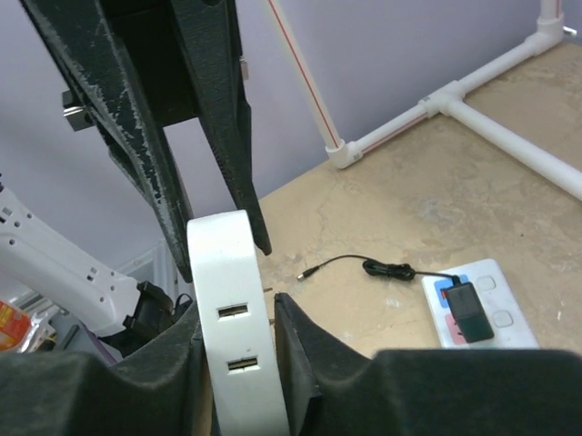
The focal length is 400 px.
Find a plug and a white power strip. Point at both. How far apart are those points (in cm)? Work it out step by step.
Plug: pixel (466, 308), depth ≈ 34.8 cm
White power strip: pixel (482, 272), depth ≈ 41.3 cm
Difference in the image plane ≈ 5.7 cm
Depth difference = 41.3 - 34.8 = 6.5 cm
Straight-line distance = √(difference in the image plane² + depth difference²) = √(5.7² + 6.5²) = 8.6 cm
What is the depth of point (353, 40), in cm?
62.3
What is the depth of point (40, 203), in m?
0.695
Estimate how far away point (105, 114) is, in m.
0.114
